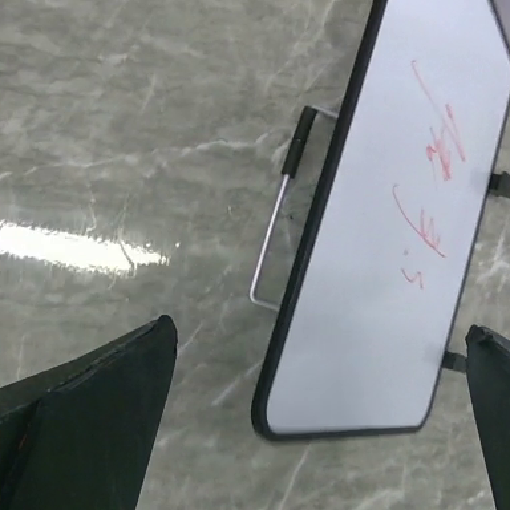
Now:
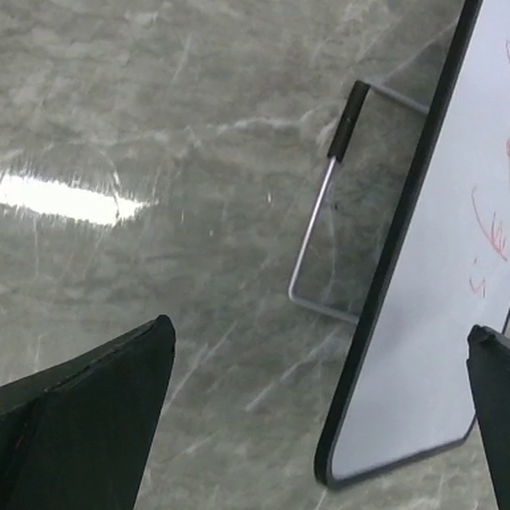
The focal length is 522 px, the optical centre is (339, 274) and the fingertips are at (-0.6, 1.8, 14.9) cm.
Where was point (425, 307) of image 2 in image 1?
[355, 288]
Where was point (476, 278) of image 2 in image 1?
[409, 269]
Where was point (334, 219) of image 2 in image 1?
[289, 228]
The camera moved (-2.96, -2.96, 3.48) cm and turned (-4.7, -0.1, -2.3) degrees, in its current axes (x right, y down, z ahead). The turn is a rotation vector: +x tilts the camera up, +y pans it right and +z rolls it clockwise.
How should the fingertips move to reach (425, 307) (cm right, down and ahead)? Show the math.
In image 1: (355, 288)
Lens distortion: small
With the camera's turn undone = (355, 288) rotated by (4.7, 0.1, 2.3) degrees = (356, 246)
Disparity in x = 356 − 425 = -69 px
Pixels from centre = 356 − 339 = 17 px
Depth = (focal length × move right − pixels from centre × move ahead) ÷ disparity = (522 × (-2.96) − 17 × 3.48) ÷ (-69) = (-1545.12 − 59.16) ÷ (-69) = -1604.28 ÷ (-69) = 23.3 cm
Right of the camera = (x − centre x) × depth ÷ focal length = (425 − 339) × 23.3 ÷ 522 = 3.8 cm
Down from the camera = (y − centre y) × depth ÷ focal length = (307 − 274) × 23.3 ÷ 522 = 1.5 cm
From the fingertips = (right, down, depth) − fingertips = (3.8, 1.5, 23.3) − (-0.6, 1.8, 14.9) = (4.4, -0.3, 8.4) cm
Between the fingers? no
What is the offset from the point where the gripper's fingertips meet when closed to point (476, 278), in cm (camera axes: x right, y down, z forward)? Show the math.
In image 1: (409, 269)
Lens distortion: small
With the camera's turn undone = (409, 269) rotated by (4.7, 0.1, 2.3) degrees = (411, 229)
Disparity in x = 411 − 476 = -65 px
Pixels from centre = 411 − 339 = 72 px
Depth = (focal length × move right − pixels from centre × move ahead) ÷ disparity = (522 × (-2.96) − 72 × 3.48) ÷ (-65) = (-1545.12 − 250.56) ÷ (-65) = -1795.68 ÷ (-65) = 27.6 cm
Right of the camera = (x − centre x) × depth ÷ focal length = (476 − 339) × 27.6 ÷ 522 = 7.2 cm
Down from the camera = (y − centre y) × depth ÷ focal length = (278 − 274) × 27.6 ÷ 522 = 0.2 cm
From the fingertips = (right, down, depth) − fingertips = (7.2, 0.2, 27.6) − (-0.6, 1.8, 14.9) = (7.8, -1.6, 12.7) cm
Between the fingers? no
